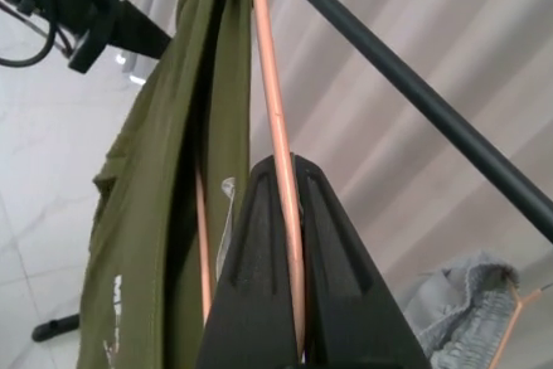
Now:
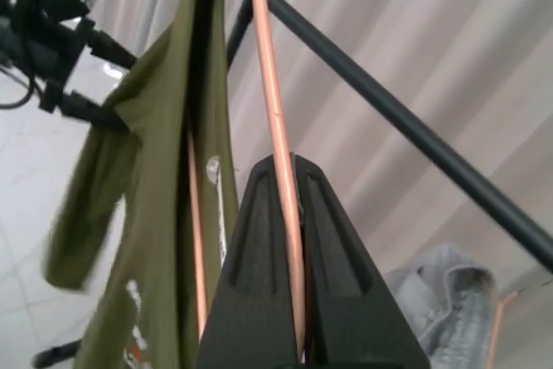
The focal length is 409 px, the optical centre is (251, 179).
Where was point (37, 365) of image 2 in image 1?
[35, 338]
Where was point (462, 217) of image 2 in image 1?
[475, 202]
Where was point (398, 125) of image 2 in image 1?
[418, 103]
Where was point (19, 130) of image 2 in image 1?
[20, 99]
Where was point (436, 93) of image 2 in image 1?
[452, 72]
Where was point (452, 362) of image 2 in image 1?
[461, 356]
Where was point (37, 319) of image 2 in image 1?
[36, 291]
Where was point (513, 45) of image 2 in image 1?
[538, 23]
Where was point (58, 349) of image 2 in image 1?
[56, 322]
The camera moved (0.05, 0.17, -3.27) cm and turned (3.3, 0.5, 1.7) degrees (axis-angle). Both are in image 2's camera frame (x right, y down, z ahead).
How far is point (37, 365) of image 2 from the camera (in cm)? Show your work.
Same point in image 1: (35, 338)
Lens distortion: small
With the camera's turn undone = (35, 338) rotated by (-3.3, -0.5, -1.7) degrees = (30, 373)
Parallax in y = 373 − 365 = 8 px, too small to triangulate
Depth ≈ 110.8 cm
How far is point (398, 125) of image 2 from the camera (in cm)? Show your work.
Same point in image 1: (418, 103)
Lens distortion: small
With the camera's turn undone = (418, 103) rotated by (-3.3, -0.5, -1.7) degrees = (410, 123)
Parallax in x = 410 − 398 = 12 px
Pixels from centre = 410 − 251 = 159 px
Depth = (focal length × move right − pixels from centre × move ahead) ÷ parallax = (409 × 0.05 − 159 × (-3.27)) ÷ 12 = (20.45 − (-519.93)) ÷ 12 = 540.38 ÷ 12 = 45.0 cm
